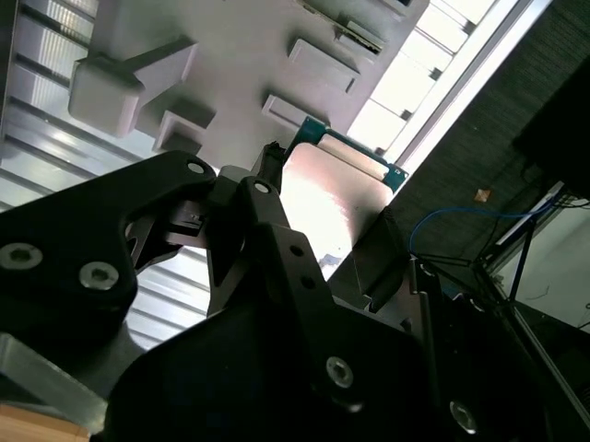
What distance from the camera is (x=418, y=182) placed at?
125.2cm

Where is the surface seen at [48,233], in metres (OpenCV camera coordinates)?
(-0.046, 0.003, 0.067)

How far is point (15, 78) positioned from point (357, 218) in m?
0.329

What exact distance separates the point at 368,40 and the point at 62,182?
31.4 cm

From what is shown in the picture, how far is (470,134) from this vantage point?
45.56 inches

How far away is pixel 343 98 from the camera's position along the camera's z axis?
0.999 ft

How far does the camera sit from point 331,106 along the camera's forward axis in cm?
30.8

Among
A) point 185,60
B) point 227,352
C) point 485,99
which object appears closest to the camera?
point 227,352

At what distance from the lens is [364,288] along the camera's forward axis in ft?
0.448

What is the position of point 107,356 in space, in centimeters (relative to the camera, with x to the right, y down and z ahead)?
(-3.2, 2.4, 6.2)

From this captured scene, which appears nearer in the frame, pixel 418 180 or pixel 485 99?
pixel 485 99

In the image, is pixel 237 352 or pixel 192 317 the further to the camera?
pixel 192 317

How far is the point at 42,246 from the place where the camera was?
0.064 meters

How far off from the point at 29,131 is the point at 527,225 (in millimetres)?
1188

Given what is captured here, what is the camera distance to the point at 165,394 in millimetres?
54

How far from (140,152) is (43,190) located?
0.378 feet

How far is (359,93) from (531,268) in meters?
1.268

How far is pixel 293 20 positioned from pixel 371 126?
0.110 meters

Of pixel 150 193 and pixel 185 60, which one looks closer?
pixel 150 193

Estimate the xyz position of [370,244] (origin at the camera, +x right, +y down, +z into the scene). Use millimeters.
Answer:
(30, 10, 147)

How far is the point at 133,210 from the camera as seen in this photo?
0.082m

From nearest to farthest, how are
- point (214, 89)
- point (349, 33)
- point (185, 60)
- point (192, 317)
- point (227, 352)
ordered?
point (227, 352)
point (349, 33)
point (185, 60)
point (214, 89)
point (192, 317)

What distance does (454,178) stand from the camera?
123.8 centimetres
